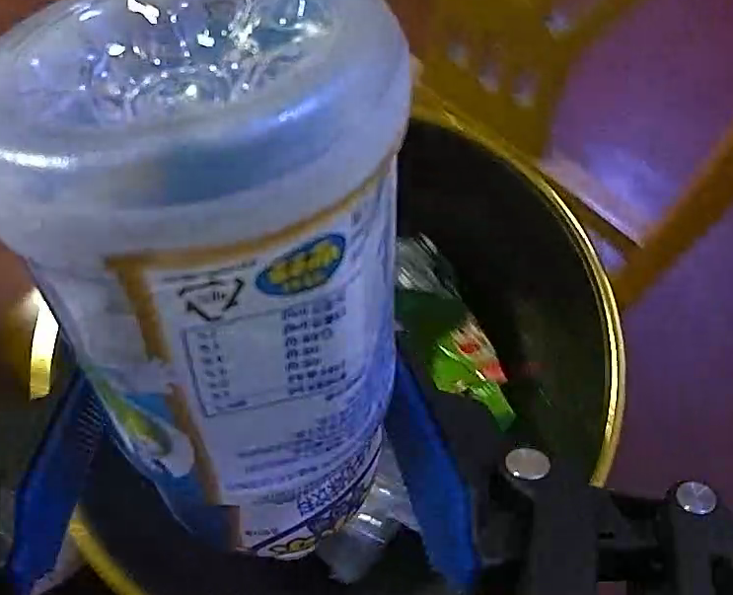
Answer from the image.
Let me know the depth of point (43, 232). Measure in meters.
0.057m
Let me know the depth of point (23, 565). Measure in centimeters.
6.7cm
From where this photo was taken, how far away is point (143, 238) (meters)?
0.058m
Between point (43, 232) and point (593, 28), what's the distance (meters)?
0.358m
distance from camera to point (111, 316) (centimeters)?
7.0cm
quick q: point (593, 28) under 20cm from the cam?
nope
